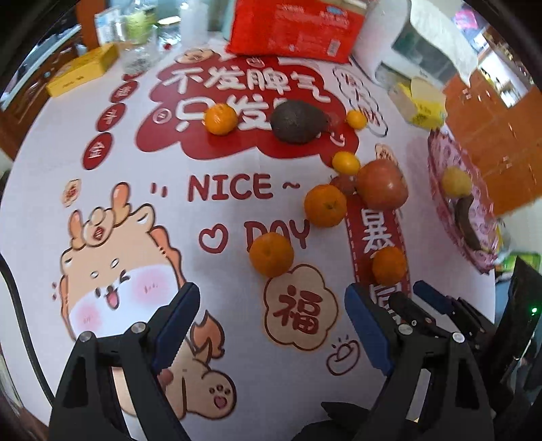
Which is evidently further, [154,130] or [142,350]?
[154,130]

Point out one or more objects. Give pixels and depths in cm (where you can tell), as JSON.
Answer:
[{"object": "yellow box", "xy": [81, 69]}, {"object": "apple", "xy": [380, 184], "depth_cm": 20.7}]

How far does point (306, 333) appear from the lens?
0.630 feet

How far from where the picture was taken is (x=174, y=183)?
0.21 metres

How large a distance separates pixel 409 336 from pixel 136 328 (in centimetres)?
11.5

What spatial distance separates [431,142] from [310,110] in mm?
201

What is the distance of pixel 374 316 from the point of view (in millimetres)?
79

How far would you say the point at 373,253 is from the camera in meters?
0.23

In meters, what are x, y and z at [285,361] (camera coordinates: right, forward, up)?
(0.016, 0.180, -0.132)

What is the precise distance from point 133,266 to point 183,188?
0.10 meters

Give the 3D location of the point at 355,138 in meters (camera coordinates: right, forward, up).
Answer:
(0.134, 0.283, 0.143)

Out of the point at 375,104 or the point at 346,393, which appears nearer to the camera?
the point at 346,393

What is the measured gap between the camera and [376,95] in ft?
1.14

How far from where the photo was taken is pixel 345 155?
233 millimetres

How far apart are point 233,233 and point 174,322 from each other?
0.13 meters

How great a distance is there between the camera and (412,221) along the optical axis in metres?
0.26

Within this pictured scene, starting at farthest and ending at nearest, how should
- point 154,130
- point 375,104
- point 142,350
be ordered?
point 375,104, point 154,130, point 142,350

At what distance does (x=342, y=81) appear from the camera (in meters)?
0.33
